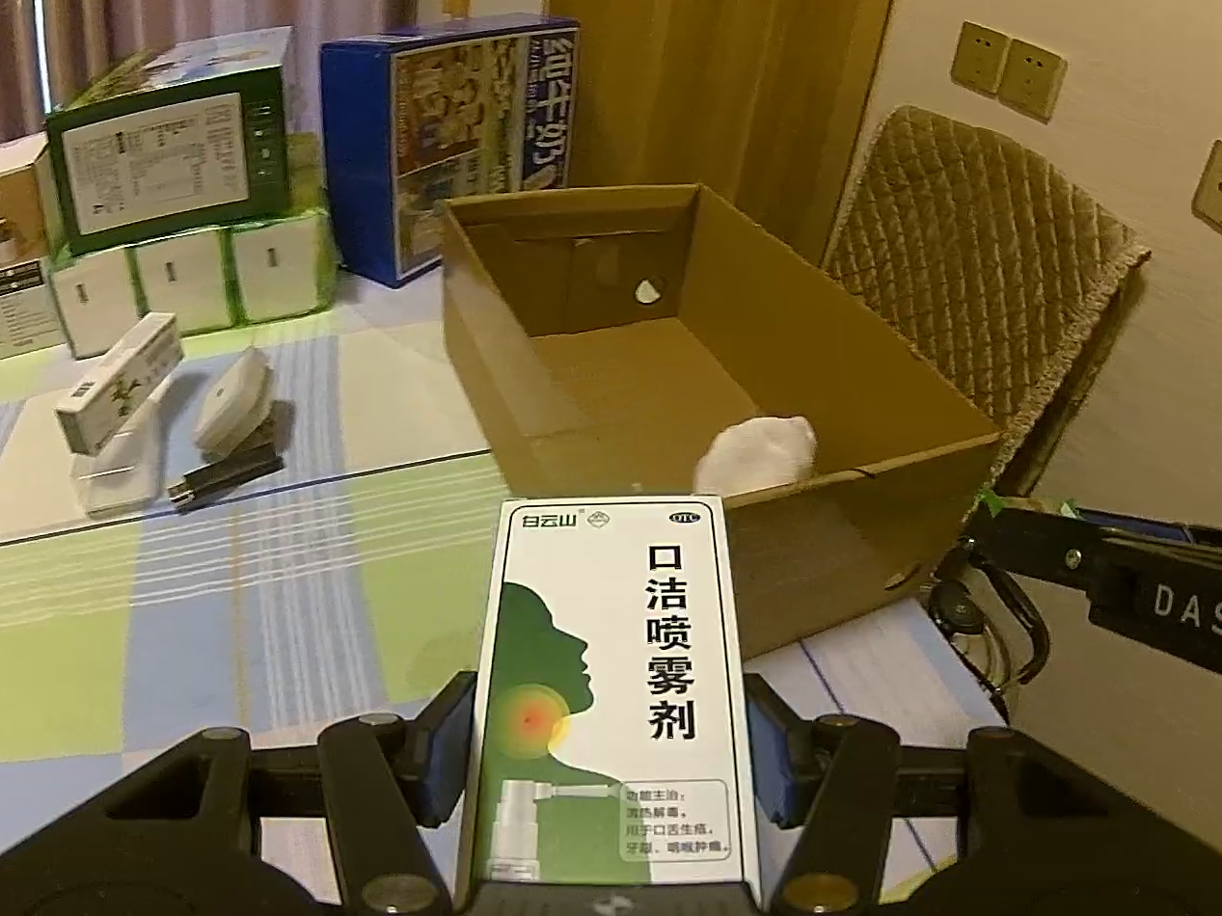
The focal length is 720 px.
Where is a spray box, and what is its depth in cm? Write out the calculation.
Location: (617, 692)
Endpoints: (475, 699), (744, 696)
Apparent size = √((744 − 475)² + (699 − 696)²) = 269 px
Real size ≈ 5.3 cm
Distance = focal length × real size ÷ apparent size = 720 × 5.3 ÷ 269 = 14.2 cm
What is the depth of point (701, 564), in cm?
15.9
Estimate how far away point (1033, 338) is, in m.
0.69
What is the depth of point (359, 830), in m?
0.07
